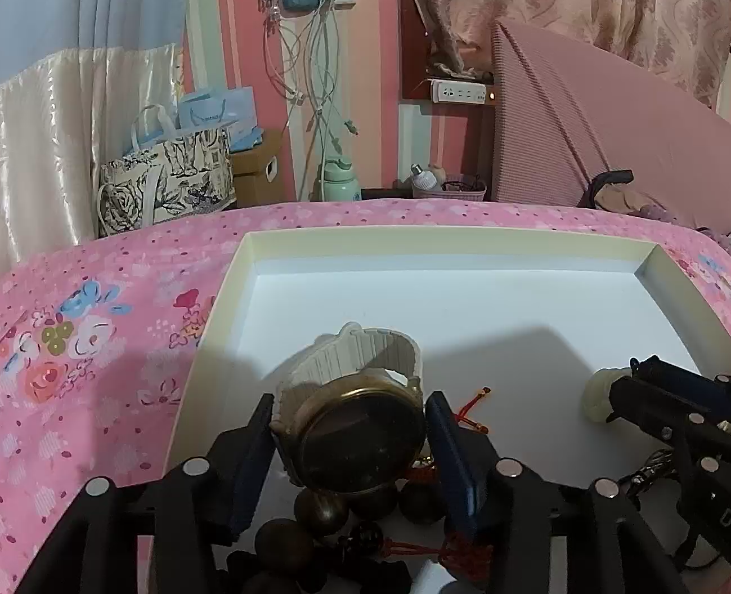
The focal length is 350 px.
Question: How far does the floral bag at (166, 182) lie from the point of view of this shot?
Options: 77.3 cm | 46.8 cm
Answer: 46.8 cm

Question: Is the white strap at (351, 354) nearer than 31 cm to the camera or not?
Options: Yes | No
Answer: Yes

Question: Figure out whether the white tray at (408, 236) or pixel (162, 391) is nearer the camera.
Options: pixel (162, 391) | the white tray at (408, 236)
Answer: pixel (162, 391)

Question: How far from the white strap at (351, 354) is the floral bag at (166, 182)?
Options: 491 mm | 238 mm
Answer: 491 mm

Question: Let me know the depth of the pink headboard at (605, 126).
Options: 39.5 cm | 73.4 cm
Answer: 73.4 cm

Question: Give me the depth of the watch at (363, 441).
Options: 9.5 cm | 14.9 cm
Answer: 9.5 cm

